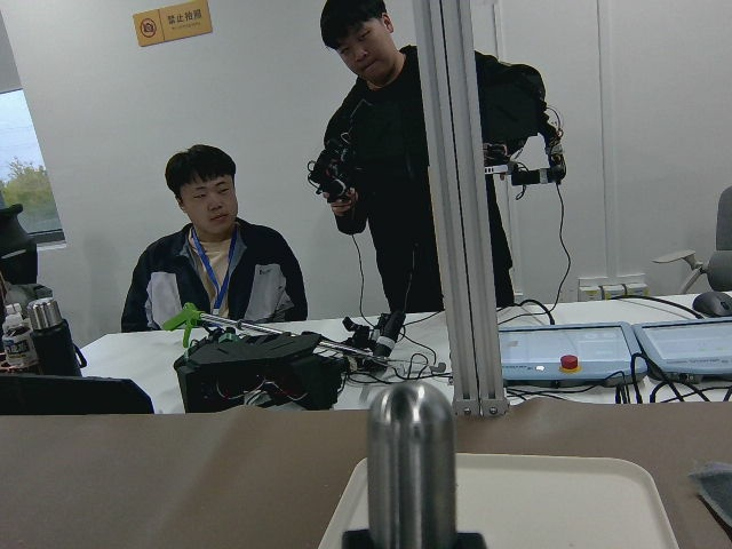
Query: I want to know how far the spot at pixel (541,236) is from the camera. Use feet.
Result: about 8.4 ft
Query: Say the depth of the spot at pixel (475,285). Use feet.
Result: about 2.1 ft
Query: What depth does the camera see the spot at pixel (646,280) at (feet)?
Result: about 8.3 ft
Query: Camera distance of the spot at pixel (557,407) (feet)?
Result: about 2.2 ft
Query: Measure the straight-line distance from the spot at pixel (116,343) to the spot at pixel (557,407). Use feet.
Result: about 4.4 ft
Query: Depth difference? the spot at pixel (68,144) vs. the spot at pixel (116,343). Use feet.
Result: about 4.3 ft
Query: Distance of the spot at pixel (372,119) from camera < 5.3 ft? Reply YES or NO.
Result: YES
